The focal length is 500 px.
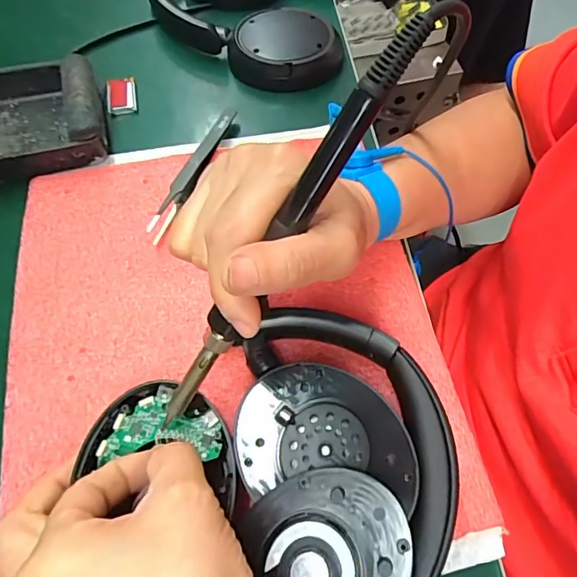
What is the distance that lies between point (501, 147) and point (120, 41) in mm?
317

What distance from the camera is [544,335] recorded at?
267 millimetres

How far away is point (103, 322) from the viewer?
0.300 metres

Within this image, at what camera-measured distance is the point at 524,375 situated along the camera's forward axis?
284 mm

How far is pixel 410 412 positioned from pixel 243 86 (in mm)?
276

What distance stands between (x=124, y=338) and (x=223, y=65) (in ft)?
0.760

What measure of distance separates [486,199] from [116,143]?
26.6 centimetres

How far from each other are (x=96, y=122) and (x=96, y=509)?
230mm

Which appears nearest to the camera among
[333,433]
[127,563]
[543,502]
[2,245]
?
[127,563]

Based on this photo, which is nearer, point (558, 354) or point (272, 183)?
point (272, 183)

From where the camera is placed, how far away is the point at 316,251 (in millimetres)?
194

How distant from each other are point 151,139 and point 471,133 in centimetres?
22.7

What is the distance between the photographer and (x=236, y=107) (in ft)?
1.232

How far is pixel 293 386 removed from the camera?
25.4 centimetres

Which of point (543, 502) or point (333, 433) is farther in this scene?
point (543, 502)

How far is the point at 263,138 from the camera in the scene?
36.0 centimetres

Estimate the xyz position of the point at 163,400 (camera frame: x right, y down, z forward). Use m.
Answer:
(-0.061, 0.054, 0.265)

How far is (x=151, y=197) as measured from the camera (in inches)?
13.10

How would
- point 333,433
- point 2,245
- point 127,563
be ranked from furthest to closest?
point 2,245 → point 333,433 → point 127,563

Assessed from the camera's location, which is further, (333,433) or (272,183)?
(333,433)

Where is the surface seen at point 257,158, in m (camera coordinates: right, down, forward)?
(-0.013, -0.056, 0.207)

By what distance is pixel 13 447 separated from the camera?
279 mm

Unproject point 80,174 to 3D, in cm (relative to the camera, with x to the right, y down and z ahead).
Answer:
(-13.7, -7.8, 34.1)
